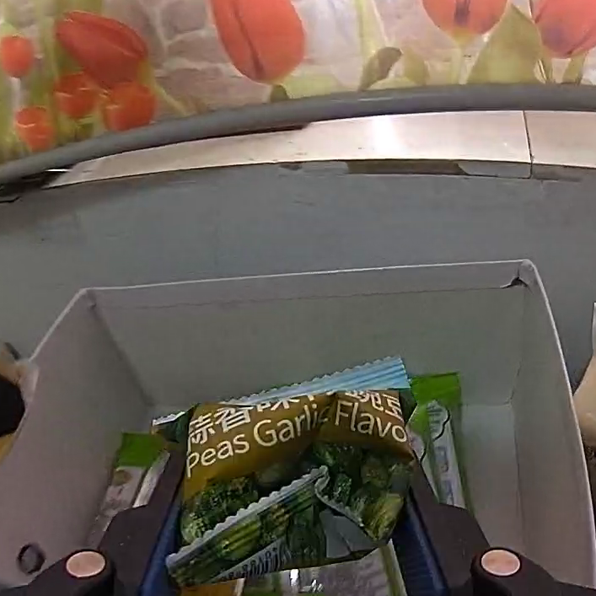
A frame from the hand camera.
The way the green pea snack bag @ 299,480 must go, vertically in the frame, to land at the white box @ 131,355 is up.
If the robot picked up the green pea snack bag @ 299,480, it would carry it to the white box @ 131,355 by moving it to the left in the frame.
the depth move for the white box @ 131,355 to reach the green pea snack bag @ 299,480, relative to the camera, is closer
